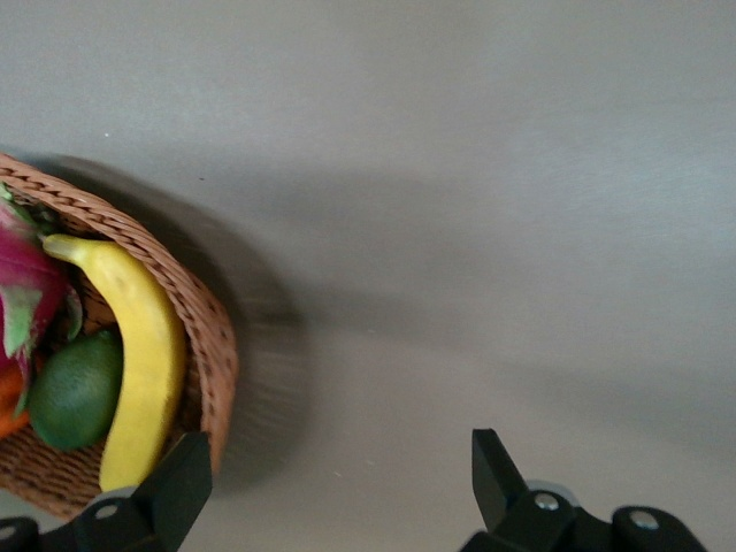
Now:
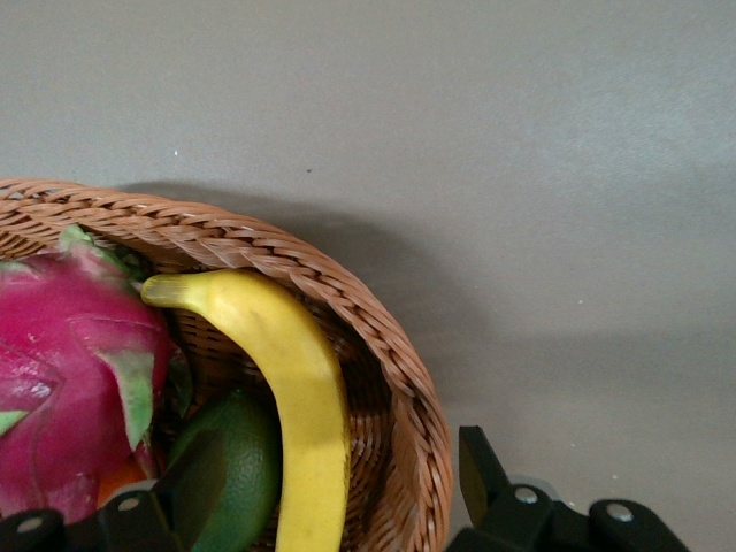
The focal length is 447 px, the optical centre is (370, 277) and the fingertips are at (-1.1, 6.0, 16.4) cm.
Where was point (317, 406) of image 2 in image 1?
[152, 356]
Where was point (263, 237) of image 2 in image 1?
[129, 230]
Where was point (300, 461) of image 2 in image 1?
[132, 392]
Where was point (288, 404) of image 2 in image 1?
[131, 350]
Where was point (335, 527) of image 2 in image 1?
[149, 443]
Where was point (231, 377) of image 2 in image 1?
[113, 320]
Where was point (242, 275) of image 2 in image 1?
[119, 250]
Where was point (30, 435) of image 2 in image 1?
out of view
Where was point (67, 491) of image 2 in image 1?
out of view
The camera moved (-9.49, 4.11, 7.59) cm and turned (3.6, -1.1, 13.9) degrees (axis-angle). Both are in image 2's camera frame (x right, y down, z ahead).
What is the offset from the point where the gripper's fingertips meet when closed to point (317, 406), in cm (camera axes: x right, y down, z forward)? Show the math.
In image 1: (152, 356)
Lens distortion: small
Without the rotation = (152, 356) rotated by (-3.6, 1.1, -13.9) degrees = (188, 434)
Shift in x = 188 - 317 = -129 px
Pixels from centre = 188 - 370 = -182 px
Depth = (focal length · move right - pixels from centre · move ahead) / shift = (447 · (-9.49) - (-182) · 7.59) / (-129) = (-4242.03 - (-1381.38)) / (-129) = -2860.65 / (-129) = 22.2 cm
Right of the camera = (x - centre x) · depth / focal length = (317 - 370) · 22.2 / 447 = -2.6 cm
Down from the camera = (y - centre y) · depth / focal length = (406 - 277) · 22.2 / 447 = 6.4 cm
Offset = (right, down, depth) - fingertips = (-2.6, 6.4, 22.2) - (-1.1, 6.0, 16.4) = (-1.5, 0.4, 5.8) cm
If I closed now, would that point be between the fingertips? no
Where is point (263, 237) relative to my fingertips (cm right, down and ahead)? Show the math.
In image 1: (129, 230)
Lens distortion: small
Without the rotation = (129, 230) rotated by (-3.6, 1.1, -13.9) degrees = (139, 316)
Shift in x = 139 - 263 = -124 px
Pixels from centre = 139 - 370 = -231 px
Depth = (focal length · move right - pixels from centre · move ahead) / shift = (447 · (-9.49) - (-231) · 7.59) / (-124) = (-4242.03 - (-1753.29)) / (-124) = -2488.74 / (-124) = 20.1 cm
Right of the camera = (x - centre x) · depth / focal length = (263 - 370) · 20.1 / 447 = -4.8 cm
Down from the camera = (y - centre y) · depth / focal length = (237 - 277) · 20.1 / 447 = -1.8 cm
Offset = (right, down, depth) - fingertips = (-4.8, -1.8, 20.1) - (-1.1, 6.0, 16.4) = (-3.7, -7.8, 3.7) cm
If I closed now, would that point be between the fingertips? no
